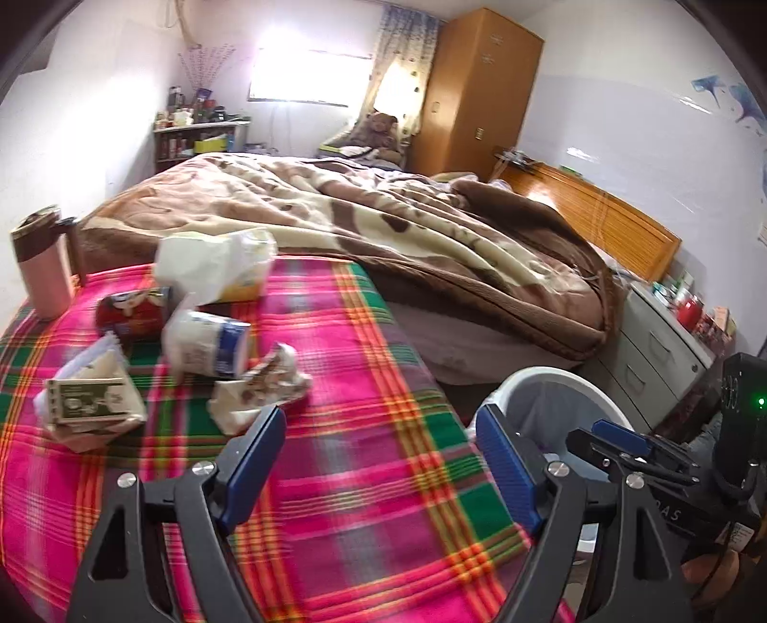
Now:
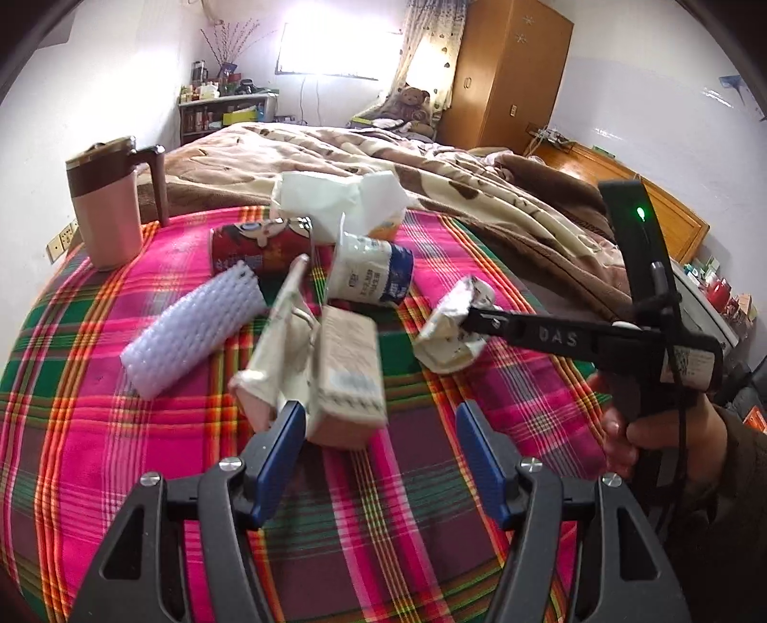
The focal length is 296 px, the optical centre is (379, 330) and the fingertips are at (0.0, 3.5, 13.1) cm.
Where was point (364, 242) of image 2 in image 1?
[197, 320]
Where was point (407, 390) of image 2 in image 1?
[210, 449]
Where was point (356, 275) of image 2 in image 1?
[188, 353]
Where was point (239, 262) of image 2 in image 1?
[110, 330]
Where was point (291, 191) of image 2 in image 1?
[164, 257]
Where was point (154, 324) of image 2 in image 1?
[55, 377]
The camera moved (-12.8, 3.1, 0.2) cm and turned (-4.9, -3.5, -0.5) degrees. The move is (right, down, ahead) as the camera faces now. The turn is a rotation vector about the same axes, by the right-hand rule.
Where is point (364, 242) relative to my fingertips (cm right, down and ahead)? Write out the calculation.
Same point in image 1: (197, 320)
Lens distortion: too large to triangulate
Estimated depth ≈ 20.5 cm
Right of the camera ≈ -1.1 cm
Down from the camera ≈ -6.3 cm
Offset = (right, down, depth) − fingertips = (-1.1, -6.3, 20.5) − (0.0, 3.5, 13.1) = (-1.1, -9.8, 7.4) cm
If I closed now, would that point be between the fingertips? no
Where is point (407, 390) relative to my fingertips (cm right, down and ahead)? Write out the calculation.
Same point in image 1: (210, 449)
Lens distortion: too large to triangulate
Estimated depth ≈ 18.5 cm
Right of the camera = (x − centre x) × depth / focal length = (407 − 379) × 18.5 / 296 = 1.8 cm
Down from the camera = (y − centre y) × depth / focal length = (390 − 330) × 18.5 / 296 = 3.8 cm
Offset = (right, down, depth) − fingertips = (1.8, 3.8, 18.5) − (0.0, 3.5, 13.1) = (1.8, 0.3, 5.4) cm
If I closed now, would that point be between the fingertips? no
